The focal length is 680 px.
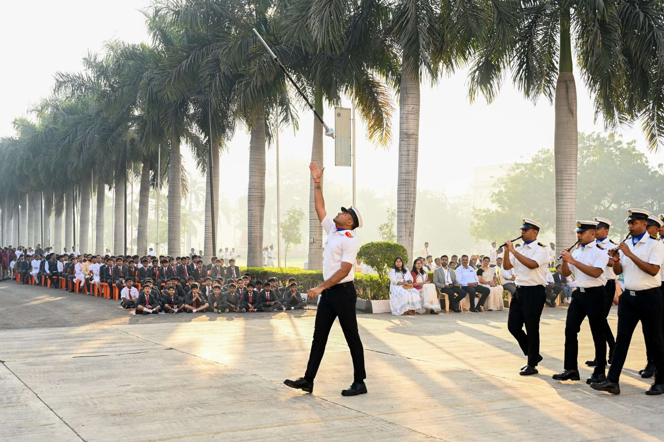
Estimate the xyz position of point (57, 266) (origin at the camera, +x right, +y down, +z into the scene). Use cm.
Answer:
(-1301, 215, 3212)

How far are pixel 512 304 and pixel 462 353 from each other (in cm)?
191

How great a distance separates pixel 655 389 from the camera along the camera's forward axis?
7371 mm

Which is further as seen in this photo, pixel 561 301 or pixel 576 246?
pixel 561 301

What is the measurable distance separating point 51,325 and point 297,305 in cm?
665

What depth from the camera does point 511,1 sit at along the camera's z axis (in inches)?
750

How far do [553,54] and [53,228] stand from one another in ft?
217

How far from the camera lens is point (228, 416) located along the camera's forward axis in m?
6.42

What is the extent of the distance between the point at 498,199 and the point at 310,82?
134 ft

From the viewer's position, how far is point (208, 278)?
70.6ft

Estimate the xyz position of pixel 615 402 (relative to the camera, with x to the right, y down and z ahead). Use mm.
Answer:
(2954, 1888, 7062)

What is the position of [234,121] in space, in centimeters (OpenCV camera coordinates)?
(-419, -431, 2933)

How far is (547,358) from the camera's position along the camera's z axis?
33.0 feet

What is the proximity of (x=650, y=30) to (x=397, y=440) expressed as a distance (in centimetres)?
1674

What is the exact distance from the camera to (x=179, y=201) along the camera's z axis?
34000 millimetres

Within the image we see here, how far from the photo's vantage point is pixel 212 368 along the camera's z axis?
358 inches

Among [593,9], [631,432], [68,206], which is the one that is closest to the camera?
[631,432]

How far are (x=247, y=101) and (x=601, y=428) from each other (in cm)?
1914

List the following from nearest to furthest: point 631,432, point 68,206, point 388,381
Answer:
point 631,432, point 388,381, point 68,206

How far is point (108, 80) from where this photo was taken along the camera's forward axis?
123 feet

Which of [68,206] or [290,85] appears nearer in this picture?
[290,85]

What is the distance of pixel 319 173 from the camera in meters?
8.31

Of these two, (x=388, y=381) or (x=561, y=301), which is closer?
(x=388, y=381)
